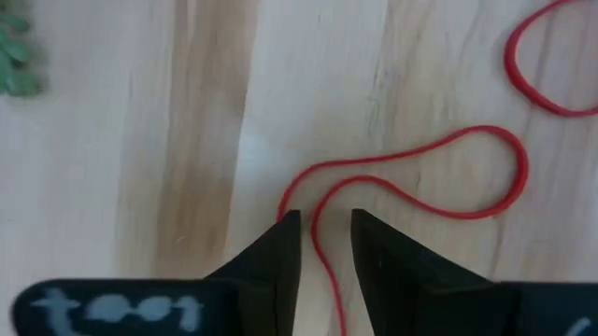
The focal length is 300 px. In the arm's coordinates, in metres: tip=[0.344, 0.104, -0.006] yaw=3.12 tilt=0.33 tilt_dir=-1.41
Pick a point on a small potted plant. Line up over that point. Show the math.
Small potted plant: pixel (20, 83)
Spot straight below the gripper: (328, 223)
Error right in the picture ≈ -0.107 m
Error up in the picture ≈ 0.050 m
Picture right, in the arm's axes = (cos(yaw), sin(yaw)) = (cos(3.12), sin(3.12)) = (-1.000, 0.022)
Picture up, in the arm's axes = (-sin(yaw), cos(yaw)) = (-0.022, -1.000)
Move = error right × picture right + error up × picture up = -0.107 × (-1.000, 0.022) + 0.050 × (-0.022, -1.000) = (0.106, -0.052) m
Goal = tip + move = (0.344, 0.104) + (0.106, -0.052) = (0.450, 0.052) m
Distance to move = √(0.106² + (-0.052)²) = 0.118 m
Lined up before the move (within 0.02 m)? 0.118 ≥ 0.02, so no
